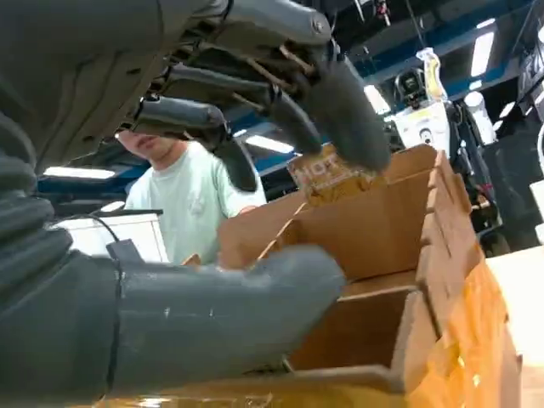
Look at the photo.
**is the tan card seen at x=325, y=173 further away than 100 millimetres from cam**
yes

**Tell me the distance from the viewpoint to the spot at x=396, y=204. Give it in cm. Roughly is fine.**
Roughly 20 centimetres.

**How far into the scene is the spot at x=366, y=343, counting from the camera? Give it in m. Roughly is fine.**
I'd estimate 0.12 metres.

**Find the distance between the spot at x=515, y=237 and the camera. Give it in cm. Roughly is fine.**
Approximately 114 centimetres.

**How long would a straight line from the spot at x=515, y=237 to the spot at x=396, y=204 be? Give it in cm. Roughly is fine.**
I'd say 120 centimetres.

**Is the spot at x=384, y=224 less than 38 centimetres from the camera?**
yes

